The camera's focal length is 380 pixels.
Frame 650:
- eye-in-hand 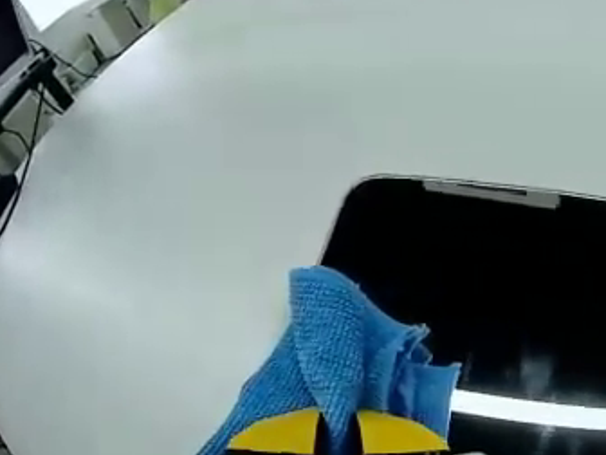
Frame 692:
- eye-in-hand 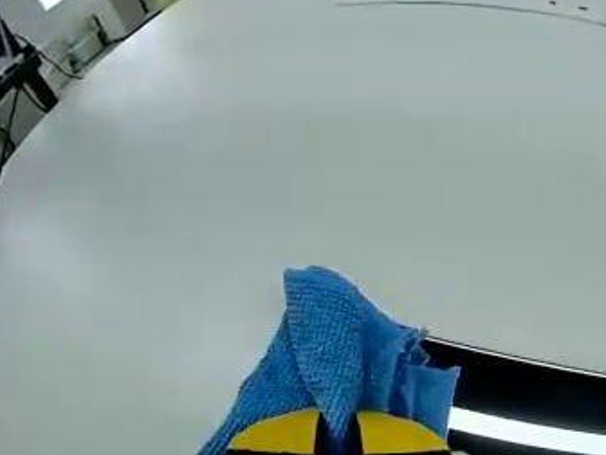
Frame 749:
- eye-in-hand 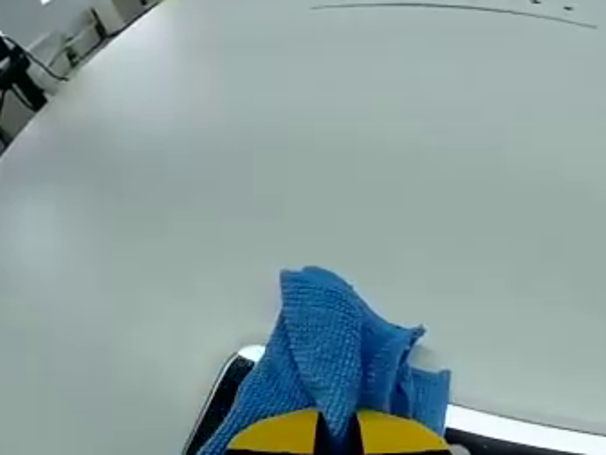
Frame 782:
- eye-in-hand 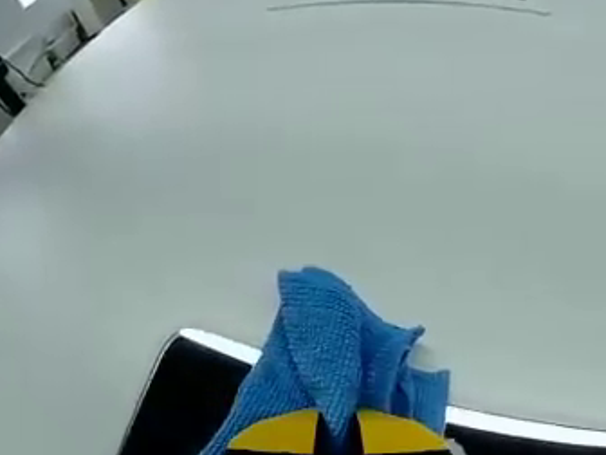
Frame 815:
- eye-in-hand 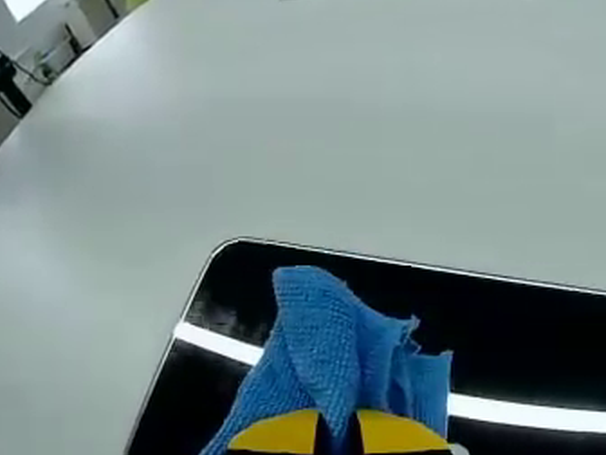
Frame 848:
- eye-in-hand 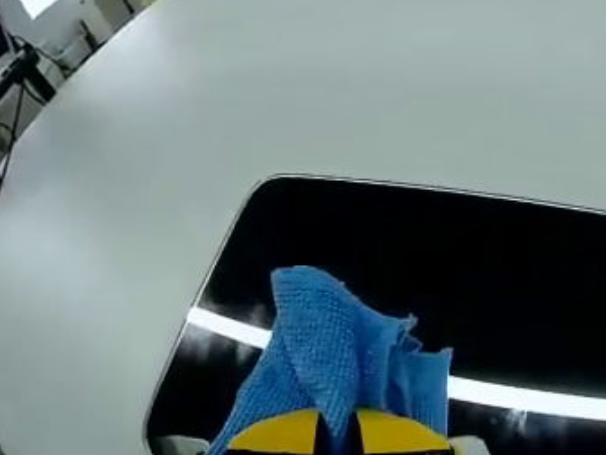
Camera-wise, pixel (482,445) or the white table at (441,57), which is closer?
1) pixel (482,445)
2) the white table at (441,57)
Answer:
1
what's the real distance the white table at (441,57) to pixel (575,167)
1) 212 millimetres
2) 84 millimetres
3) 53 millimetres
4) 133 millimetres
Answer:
4
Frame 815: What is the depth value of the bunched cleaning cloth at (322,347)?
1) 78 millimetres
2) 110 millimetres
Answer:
2
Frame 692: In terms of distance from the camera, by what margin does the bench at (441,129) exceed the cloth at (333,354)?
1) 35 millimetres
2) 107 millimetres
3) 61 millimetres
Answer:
2
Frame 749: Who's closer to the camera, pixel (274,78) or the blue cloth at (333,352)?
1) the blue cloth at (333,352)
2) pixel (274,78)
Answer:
1
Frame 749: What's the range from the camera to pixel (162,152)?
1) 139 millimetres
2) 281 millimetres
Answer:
2
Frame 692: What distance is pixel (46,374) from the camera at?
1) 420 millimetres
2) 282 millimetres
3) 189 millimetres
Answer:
3
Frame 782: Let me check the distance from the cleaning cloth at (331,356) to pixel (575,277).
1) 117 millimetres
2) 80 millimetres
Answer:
1
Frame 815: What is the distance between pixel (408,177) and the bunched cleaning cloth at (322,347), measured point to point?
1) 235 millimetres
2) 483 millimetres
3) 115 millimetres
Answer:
3
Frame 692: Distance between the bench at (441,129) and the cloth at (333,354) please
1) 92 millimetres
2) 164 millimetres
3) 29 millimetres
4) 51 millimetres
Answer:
2
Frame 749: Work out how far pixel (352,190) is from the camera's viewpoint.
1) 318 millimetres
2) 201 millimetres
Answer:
2
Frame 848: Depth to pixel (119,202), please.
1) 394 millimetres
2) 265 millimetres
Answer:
2
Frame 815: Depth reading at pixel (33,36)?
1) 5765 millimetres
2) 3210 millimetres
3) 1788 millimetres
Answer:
2
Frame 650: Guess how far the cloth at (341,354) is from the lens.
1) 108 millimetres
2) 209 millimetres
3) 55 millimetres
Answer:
1
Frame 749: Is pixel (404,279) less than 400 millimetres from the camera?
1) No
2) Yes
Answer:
2
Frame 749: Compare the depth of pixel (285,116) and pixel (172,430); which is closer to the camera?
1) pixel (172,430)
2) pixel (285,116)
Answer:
1
